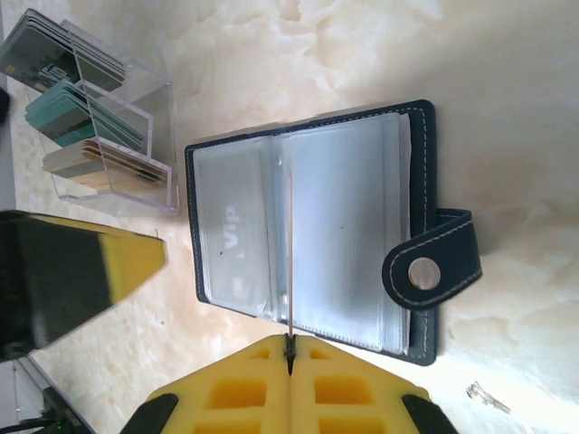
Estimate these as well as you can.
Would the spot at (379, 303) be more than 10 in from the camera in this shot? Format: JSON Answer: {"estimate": false}
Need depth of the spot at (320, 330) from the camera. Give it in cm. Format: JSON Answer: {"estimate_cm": 16.9}
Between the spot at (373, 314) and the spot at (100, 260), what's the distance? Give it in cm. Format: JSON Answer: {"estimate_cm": 12.7}
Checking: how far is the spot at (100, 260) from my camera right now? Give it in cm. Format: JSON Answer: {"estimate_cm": 16.6}
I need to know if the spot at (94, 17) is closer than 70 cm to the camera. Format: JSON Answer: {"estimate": true}
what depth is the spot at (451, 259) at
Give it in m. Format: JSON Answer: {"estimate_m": 0.117}
